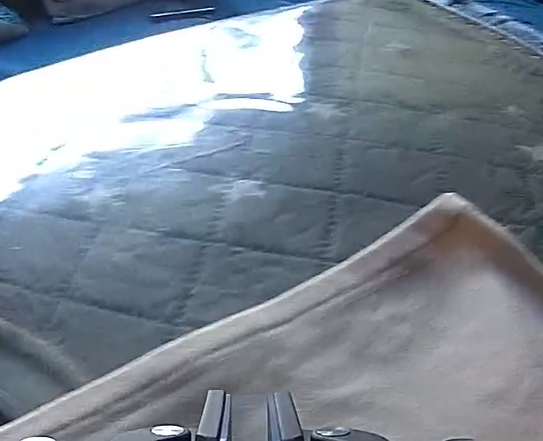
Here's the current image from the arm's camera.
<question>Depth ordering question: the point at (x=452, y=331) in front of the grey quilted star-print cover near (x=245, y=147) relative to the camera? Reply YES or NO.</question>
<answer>YES.</answer>
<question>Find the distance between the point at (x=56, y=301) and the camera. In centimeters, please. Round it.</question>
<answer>24 cm.</answer>
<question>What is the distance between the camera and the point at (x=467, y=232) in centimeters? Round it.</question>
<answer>25 cm.</answer>
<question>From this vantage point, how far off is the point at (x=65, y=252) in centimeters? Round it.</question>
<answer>27 cm.</answer>
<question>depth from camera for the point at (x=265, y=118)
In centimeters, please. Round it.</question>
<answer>36 cm.</answer>
